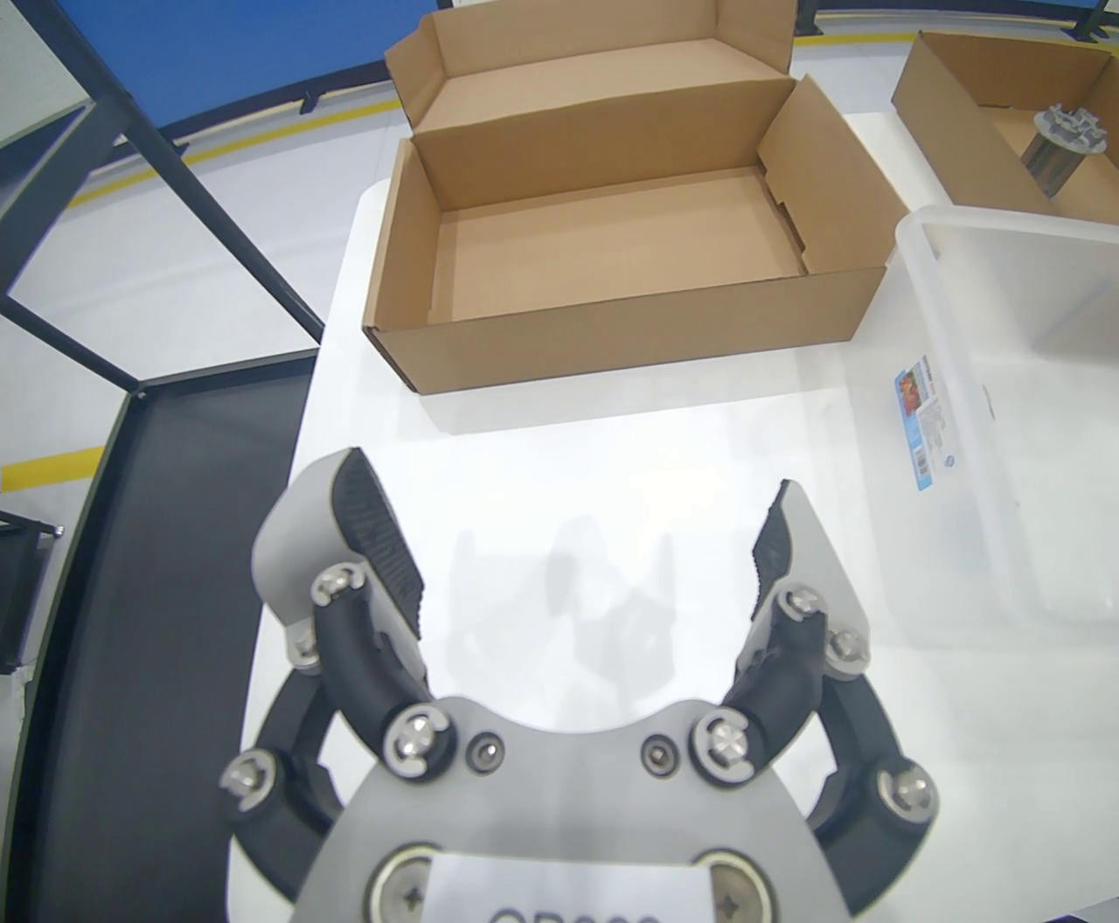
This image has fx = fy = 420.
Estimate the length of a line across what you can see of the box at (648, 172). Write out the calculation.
Actual size: about 31.1 cm
Edges: (387, 206), (860, 145)
Size in the image = sqrt((860 - 387)^2 + (206 - 145)^2) = 477 px
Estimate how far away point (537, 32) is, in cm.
38.8
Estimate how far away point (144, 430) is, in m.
0.541
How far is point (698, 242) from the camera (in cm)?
32.0
